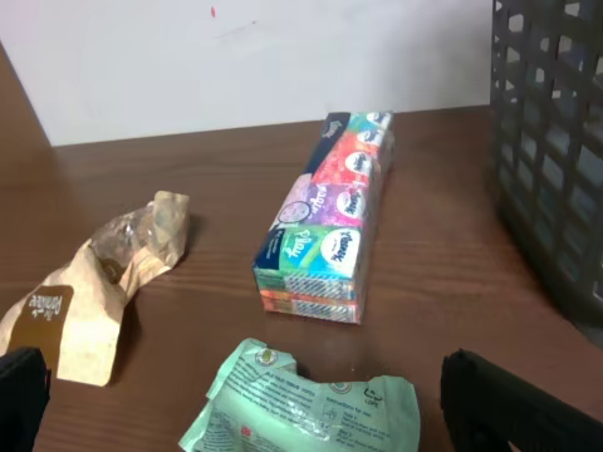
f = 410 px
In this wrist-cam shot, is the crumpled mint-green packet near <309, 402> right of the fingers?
yes
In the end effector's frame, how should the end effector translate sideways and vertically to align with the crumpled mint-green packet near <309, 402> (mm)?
33 mm right, 90 mm down
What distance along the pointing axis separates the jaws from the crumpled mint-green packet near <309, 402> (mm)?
68 mm
